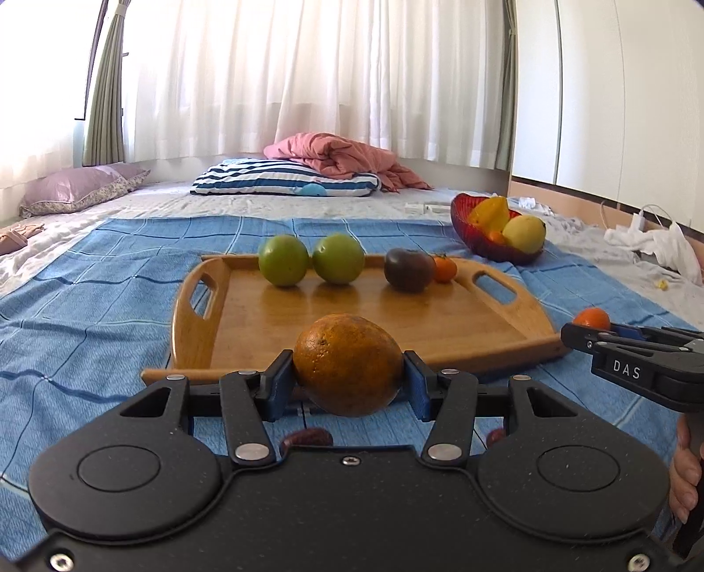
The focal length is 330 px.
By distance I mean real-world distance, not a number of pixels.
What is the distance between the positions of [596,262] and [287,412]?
73.0cm

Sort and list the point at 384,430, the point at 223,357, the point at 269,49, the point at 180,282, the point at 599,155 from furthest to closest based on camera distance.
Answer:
the point at 269,49
the point at 599,155
the point at 180,282
the point at 223,357
the point at 384,430

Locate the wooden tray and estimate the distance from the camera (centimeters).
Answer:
[440, 335], 30.2 centimeters

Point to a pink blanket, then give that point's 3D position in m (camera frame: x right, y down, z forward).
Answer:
(339, 159), at (-0.042, -0.437, 1.156)

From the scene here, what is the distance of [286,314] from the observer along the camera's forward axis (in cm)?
31.7

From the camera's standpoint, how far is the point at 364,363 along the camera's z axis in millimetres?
122

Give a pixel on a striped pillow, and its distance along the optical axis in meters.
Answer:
(286,183), 1.117 meters

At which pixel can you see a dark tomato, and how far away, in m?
(407,269), 0.372 m

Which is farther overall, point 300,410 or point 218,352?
point 218,352

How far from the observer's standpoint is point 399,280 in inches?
14.82

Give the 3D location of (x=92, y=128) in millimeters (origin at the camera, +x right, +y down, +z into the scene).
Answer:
(-1243, -720, 1087)

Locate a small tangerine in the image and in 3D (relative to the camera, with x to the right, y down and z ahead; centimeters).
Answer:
(445, 269), at (12.3, -1.2, 41.7)

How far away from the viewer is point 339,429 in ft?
0.635

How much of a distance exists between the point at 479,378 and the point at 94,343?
0.346 m

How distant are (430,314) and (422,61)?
69.49 inches

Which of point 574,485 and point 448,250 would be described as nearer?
point 574,485

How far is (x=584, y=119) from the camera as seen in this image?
1065mm

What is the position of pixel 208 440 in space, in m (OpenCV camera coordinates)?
(-0.085, 0.098, 0.167)

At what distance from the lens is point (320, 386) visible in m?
0.123

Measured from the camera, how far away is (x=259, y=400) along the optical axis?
9.4 cm

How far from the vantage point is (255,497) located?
4.7 centimetres

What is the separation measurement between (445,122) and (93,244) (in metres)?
1.803
